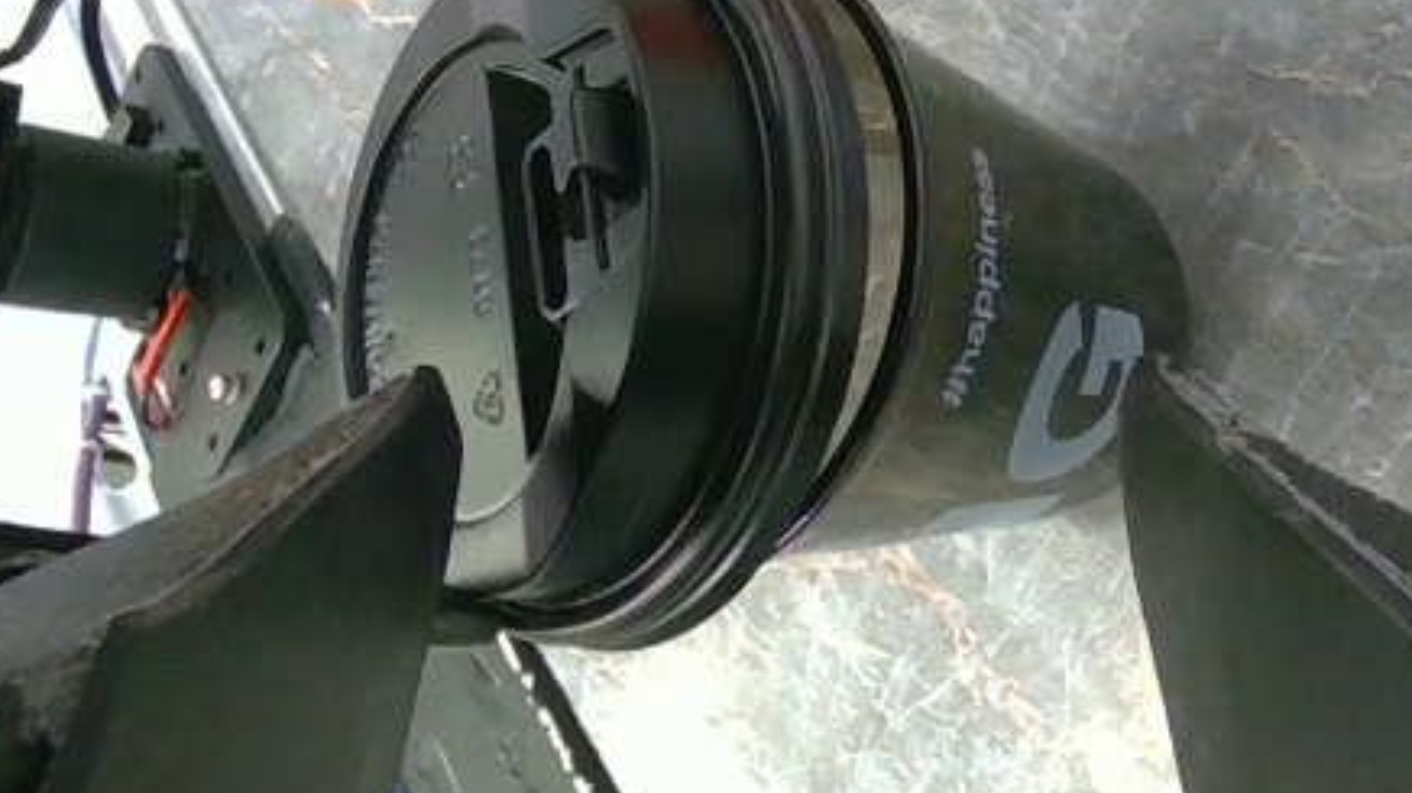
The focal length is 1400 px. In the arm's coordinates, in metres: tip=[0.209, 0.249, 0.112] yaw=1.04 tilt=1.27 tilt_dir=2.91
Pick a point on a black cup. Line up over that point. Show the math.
Black cup: pixel (782, 296)
Spot straight below the gripper: (784, 401)
Error right in the image ≈ 0.004 m
Error up in the image ≈ 0.011 m
Image right, in the arm's axes = (cos(yaw), sin(yaw)) = (cos(1.04), sin(1.04)) = (0.506, 0.862)
Image up, in the arm's axes = (-sin(yaw), cos(yaw)) = (-0.862, 0.506)
Move = error right · image right + error up · image up = 0.004 · (0.506, 0.862) + 0.011 · (-0.862, 0.506) = (-0.007, 0.009) m
New position = tip + move = (0.209, 0.249) + (-0.007, 0.009) = (0.202, 0.258) m
Distance to move = √((-0.007)² + 0.009²) = 0.011 m
Lined up before the move (within 0.02 m)? 0.011 < 0.02, so yes
